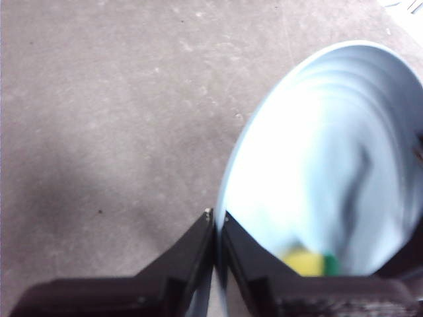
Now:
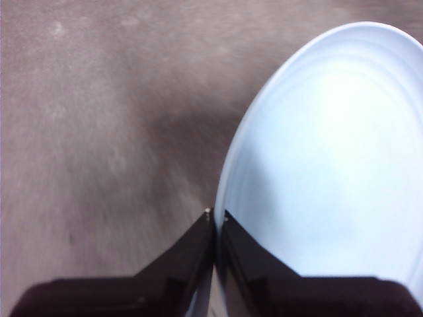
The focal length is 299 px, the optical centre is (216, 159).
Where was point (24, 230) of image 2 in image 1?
out of view
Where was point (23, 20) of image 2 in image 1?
out of view
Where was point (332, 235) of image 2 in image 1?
hidden
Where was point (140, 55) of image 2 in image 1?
[10, 124]
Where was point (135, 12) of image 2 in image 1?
[8, 86]
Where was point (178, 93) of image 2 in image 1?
[47, 158]
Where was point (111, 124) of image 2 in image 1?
out of view
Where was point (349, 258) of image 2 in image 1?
hidden
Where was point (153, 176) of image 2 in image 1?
[16, 233]
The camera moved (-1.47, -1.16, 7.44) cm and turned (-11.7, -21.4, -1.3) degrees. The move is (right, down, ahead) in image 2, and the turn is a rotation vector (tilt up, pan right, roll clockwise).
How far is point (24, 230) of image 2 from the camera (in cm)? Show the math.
In image 1: out of view, so can't triangulate
Estimated depth ≈ 24.3 cm
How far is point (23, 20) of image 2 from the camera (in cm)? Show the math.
In image 1: out of view, so can't triangulate
Estimated depth ≈ 30.6 cm
